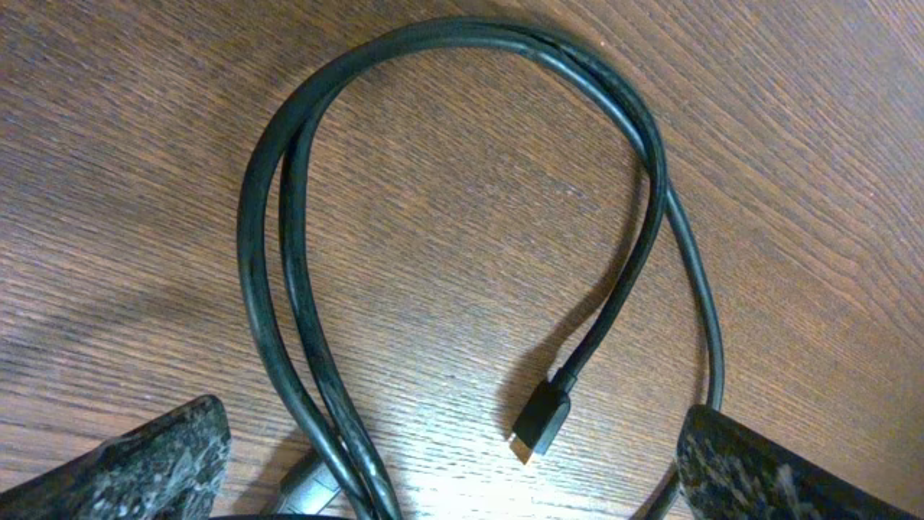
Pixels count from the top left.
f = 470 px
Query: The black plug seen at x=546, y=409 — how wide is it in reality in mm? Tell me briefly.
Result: Maybe 14 mm.
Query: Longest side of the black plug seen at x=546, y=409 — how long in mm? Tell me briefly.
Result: Around 36 mm long.
